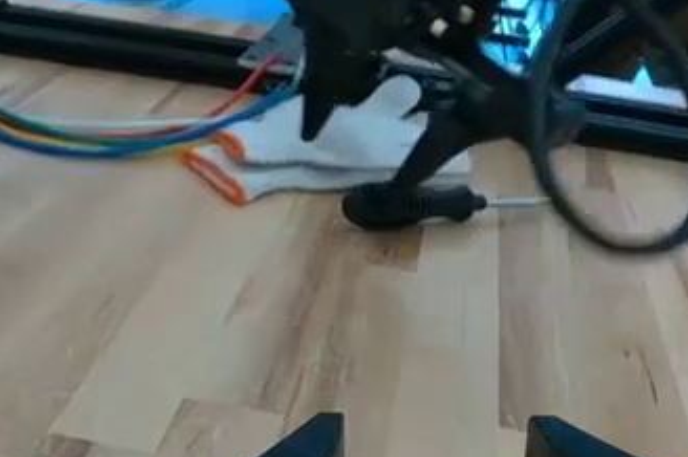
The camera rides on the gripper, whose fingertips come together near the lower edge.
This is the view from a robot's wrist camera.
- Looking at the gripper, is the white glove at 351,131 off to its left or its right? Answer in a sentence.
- Compared with the jaws, the white glove at 351,131 is off to the left.
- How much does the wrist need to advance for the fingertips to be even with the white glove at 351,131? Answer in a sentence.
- Depth-wise, along the approach, the white glove at 351,131 lies in front of the fingers by 16 in.
